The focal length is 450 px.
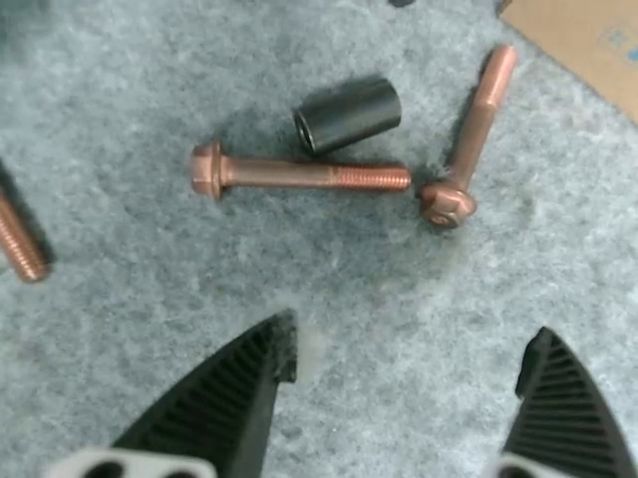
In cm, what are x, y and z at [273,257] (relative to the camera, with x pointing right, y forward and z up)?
(-2.0, 15.5, -0.6)

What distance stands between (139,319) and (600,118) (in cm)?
18.8

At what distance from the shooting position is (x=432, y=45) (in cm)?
17.3

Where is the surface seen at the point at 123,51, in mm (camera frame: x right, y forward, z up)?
(-72, 157, 66)

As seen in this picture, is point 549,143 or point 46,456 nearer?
point 46,456

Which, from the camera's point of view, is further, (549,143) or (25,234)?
(549,143)

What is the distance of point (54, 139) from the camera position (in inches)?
5.91

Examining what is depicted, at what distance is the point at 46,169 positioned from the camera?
5.85 inches

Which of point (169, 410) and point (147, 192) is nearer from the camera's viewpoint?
point (169, 410)

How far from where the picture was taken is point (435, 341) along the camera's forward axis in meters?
0.158

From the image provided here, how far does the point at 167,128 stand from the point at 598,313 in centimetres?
17.0

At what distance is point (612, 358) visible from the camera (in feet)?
0.546

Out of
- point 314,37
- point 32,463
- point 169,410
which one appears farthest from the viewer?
point 314,37

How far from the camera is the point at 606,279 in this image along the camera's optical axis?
0.559 feet

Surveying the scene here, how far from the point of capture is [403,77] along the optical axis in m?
0.170

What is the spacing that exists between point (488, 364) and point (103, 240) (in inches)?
5.46

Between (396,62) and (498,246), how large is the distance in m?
0.079

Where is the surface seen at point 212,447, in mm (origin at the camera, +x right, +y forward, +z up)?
(-21, 82, -38)

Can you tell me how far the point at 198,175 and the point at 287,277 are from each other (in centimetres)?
4.4

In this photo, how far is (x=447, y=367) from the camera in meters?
0.158

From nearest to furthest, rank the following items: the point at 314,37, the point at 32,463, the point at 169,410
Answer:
the point at 169,410 < the point at 32,463 < the point at 314,37

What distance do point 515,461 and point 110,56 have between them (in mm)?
168

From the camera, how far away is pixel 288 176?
15.1 cm
